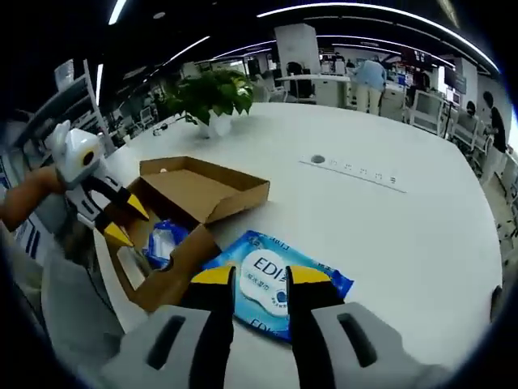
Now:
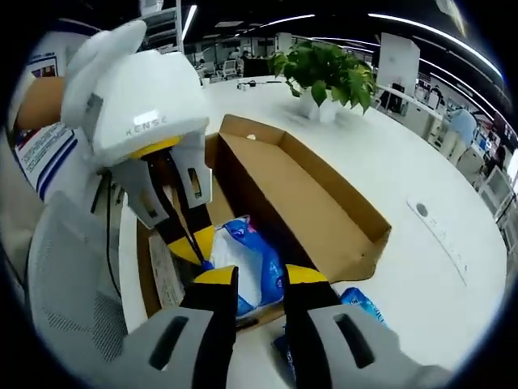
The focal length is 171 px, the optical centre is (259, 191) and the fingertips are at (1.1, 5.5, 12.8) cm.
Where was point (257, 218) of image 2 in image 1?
[176, 217]
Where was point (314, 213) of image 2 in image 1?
[204, 197]
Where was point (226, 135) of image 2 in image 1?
[145, 176]
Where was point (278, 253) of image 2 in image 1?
[187, 229]
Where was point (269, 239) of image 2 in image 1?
[183, 225]
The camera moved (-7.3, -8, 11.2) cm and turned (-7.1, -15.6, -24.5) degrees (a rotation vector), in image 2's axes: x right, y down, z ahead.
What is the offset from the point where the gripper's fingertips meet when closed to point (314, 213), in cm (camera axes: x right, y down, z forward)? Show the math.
Same point in image 1: (204, 197)
Lens distortion: too large to triangulate
Depth by eye: about 20.3 cm
Right of the camera: about 6.8 cm
Down from the camera: about 2.7 cm
From the fingertips = (right, down, depth) - fingertips = (6.8, 2.7, 20.3) - (1.1, 5.5, 12.8) = (5.7, -2.8, 7.5) cm
Would the fingertips close on that exact spot? no
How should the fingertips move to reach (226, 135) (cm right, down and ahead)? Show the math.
Same point in image 1: (145, 176)
Lens distortion: too large to triangulate
Depth by eye: about 30.1 cm
Right of the camera: about -6.2 cm
Down from the camera: about -10.4 cm
From the fingertips = (right, down, depth) - fingertips = (-6.2, -10.4, 30.1) - (1.1, 5.5, 12.8) = (-7.3, -15.9, 17.3) cm
Would the fingertips close on that exact spot? no
